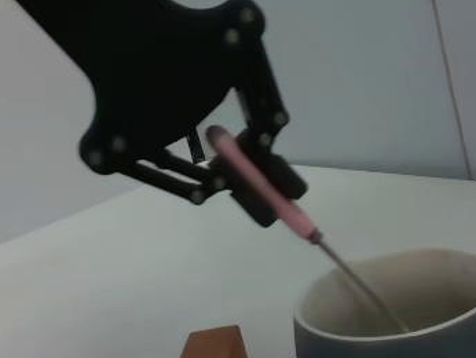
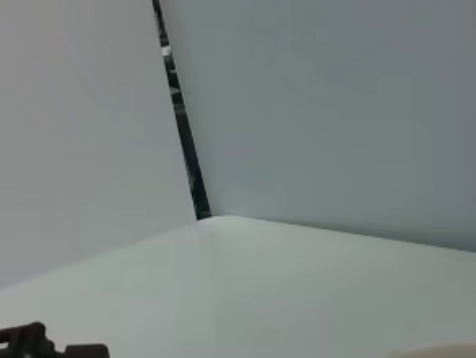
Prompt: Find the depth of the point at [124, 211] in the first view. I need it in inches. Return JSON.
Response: {"answer_in": 35.7}

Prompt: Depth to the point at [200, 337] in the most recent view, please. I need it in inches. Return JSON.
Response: {"answer_in": 26.6}

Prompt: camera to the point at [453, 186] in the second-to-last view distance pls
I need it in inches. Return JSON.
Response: {"answer_in": 27.5}

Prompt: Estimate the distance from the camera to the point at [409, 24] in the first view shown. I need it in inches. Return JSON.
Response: {"answer_in": 27.7}

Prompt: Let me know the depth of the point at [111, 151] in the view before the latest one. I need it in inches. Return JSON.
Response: {"answer_in": 13.8}

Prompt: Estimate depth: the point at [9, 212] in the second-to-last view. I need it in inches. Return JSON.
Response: {"answer_in": 36.0}

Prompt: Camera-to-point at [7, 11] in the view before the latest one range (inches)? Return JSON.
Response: {"answer_in": 35.1}

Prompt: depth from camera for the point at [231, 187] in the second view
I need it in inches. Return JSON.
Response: {"answer_in": 39.9}

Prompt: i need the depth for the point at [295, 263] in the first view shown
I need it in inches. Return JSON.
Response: {"answer_in": 24.4}

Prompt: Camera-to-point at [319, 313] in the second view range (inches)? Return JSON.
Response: {"answer_in": 26.7}

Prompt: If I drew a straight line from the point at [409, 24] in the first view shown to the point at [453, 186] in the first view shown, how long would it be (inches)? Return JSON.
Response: {"answer_in": 5.6}

